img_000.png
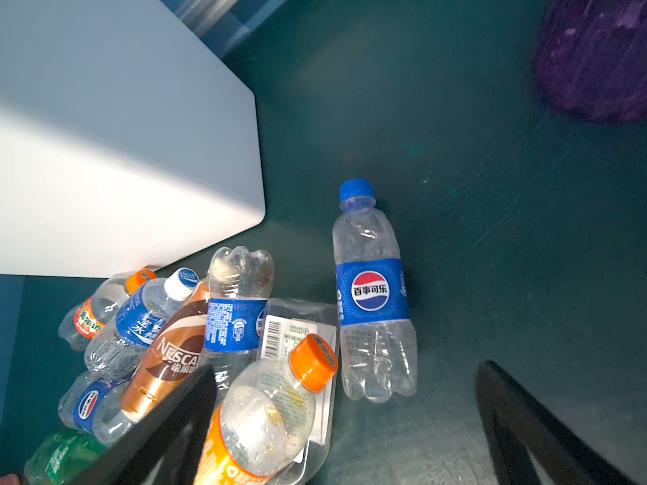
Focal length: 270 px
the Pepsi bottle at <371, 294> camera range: 0.19 meters.
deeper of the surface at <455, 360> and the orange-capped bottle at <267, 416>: The surface at <455, 360>.
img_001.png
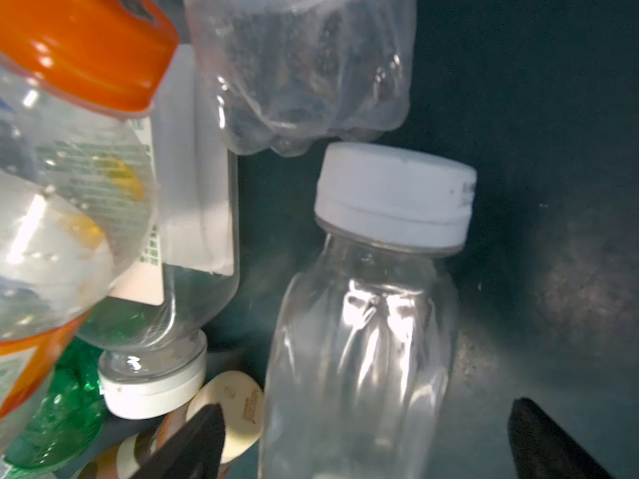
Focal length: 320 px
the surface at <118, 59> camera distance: 0.07 meters.
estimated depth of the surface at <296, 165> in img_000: 0.32 meters.
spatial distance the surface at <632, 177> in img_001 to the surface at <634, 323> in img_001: 0.04 meters.
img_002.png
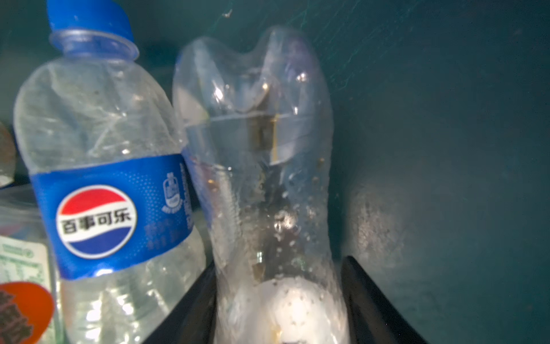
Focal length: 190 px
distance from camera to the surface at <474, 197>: 0.10 meters.
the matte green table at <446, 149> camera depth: 0.10 meters.
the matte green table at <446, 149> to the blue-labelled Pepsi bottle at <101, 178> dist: 0.16 meters.
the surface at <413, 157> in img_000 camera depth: 0.25 meters.
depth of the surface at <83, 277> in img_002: 0.08 meters.
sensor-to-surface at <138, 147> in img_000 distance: 0.20 meters.
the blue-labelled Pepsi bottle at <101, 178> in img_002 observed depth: 0.08 meters.
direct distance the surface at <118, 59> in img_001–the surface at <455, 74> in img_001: 0.09 meters.
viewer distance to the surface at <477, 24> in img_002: 0.09 meters.
